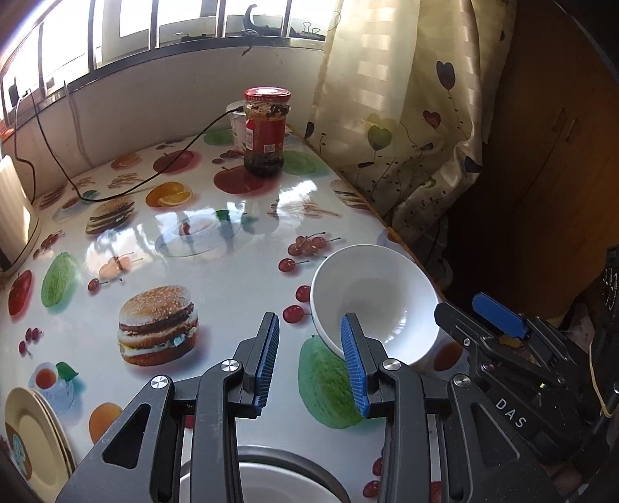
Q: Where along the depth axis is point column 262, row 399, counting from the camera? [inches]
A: 2.8in
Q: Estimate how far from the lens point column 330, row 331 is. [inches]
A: 6.7in
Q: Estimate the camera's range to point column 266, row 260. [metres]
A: 0.261m
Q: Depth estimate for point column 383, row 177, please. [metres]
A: 0.463m
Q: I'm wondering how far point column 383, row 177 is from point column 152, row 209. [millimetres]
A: 436mm
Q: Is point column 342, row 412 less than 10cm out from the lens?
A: no
